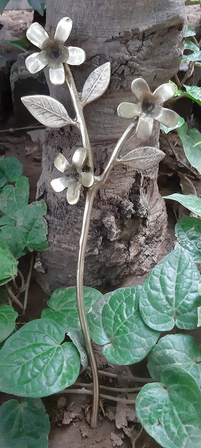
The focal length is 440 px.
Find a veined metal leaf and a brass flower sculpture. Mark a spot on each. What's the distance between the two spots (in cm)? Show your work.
Veined metal leaf: at (47, 110), depth ≈ 41.6 cm
Brass flower sculpture: at (84, 155), depth ≈ 38.4 cm
Difference in the image plane ≈ 5.9 cm
Depth difference = 41.6 - 38.4 = 3.2 cm
Distance = √(difference in the image plane² + depth difference²) = √(5.9² + 3.2²) = 6.7 cm
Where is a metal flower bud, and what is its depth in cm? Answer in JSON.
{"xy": [53, 51], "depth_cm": 40.9}
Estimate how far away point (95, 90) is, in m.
0.405
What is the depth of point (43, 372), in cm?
38.6
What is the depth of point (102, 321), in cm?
42.2
